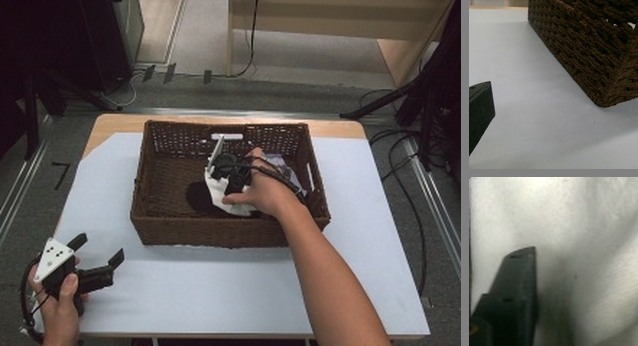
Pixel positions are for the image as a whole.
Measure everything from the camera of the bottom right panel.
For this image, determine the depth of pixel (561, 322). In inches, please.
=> 4.0 inches.
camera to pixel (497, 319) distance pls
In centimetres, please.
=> 7.1 centimetres.
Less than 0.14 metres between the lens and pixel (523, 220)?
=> Yes.
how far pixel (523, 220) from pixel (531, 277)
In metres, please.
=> 0.023 metres.
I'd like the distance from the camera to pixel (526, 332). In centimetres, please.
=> 7.6 centimetres.
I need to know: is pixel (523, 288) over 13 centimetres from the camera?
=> No.
